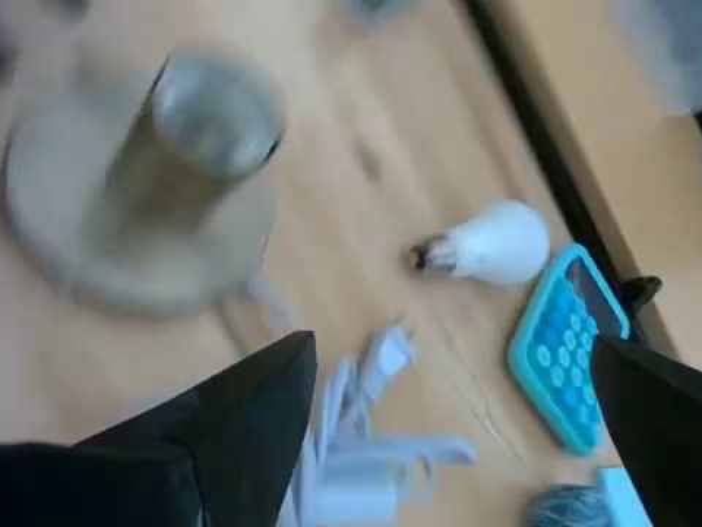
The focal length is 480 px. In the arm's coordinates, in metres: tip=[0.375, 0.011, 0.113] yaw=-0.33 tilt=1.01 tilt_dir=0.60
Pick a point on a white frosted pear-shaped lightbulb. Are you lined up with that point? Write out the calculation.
White frosted pear-shaped lightbulb: at (492, 249)
Spot straight below the gripper: (219, 394)
Error right in the image ≈ 0.167 m
Error up in the image ≈ 0.110 m
Image right, in the arm's axes = (cos(yaw), sin(yaw)) = (cos(-0.33), sin(-0.33)) = (0.946, -0.324)
Image up, in the arm's axes = (-sin(yaw), cos(yaw)) = (0.324, 0.946)
Move = error right × image right + error up × image up = 0.167 × (0.946, -0.324) + 0.110 × (0.324, 0.946) = (0.194, 0.050) m
Goal = tip + move = (0.375, 0.011) + (0.194, 0.050) = (0.569, 0.061) m
Length of the move = √(0.194² + 0.050²) = 0.200 m
Lined up (within 0.02 m)? 0.200 ≥ 0.02, so no
